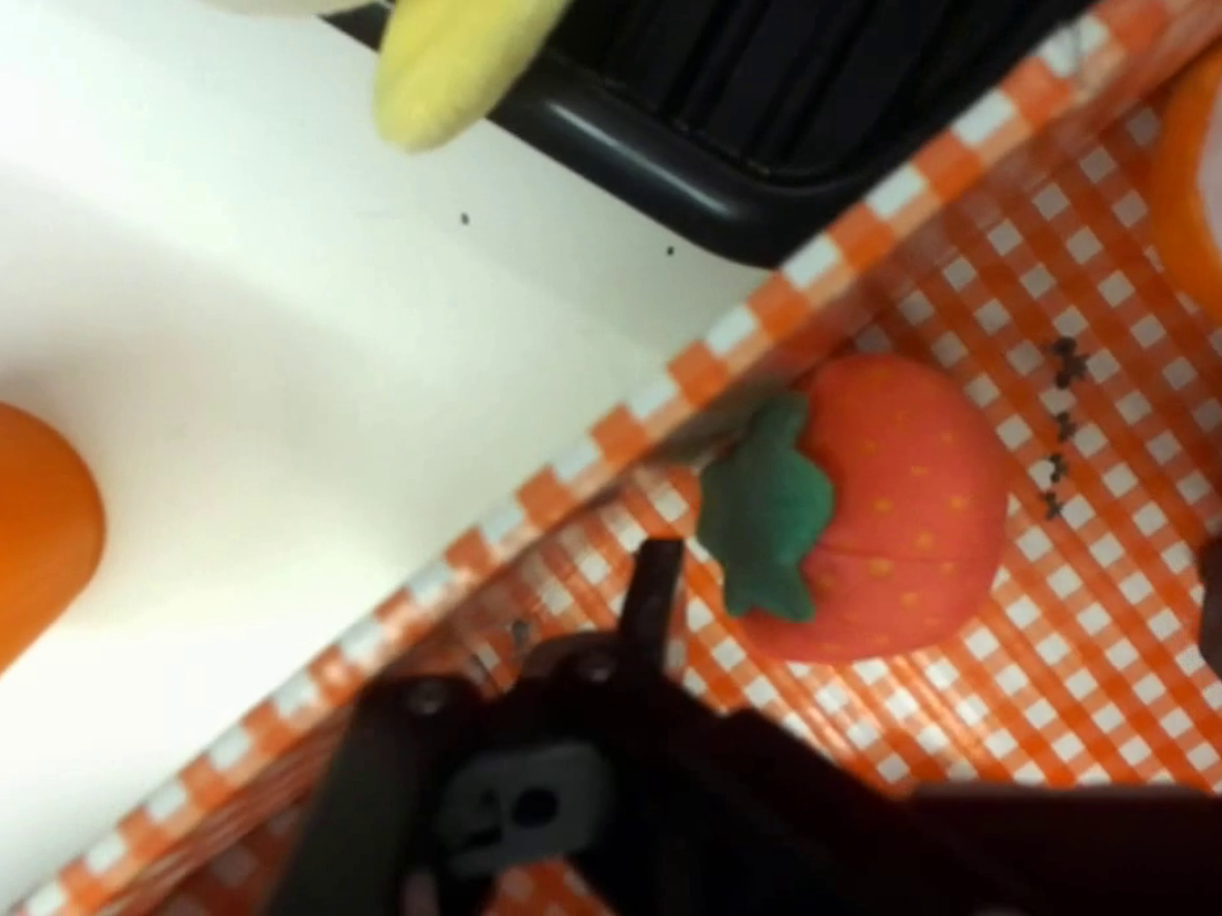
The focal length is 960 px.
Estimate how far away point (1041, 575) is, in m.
0.20
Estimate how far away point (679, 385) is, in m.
0.10
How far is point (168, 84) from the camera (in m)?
0.19
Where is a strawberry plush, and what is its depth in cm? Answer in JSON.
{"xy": [853, 508], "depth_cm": 14.3}
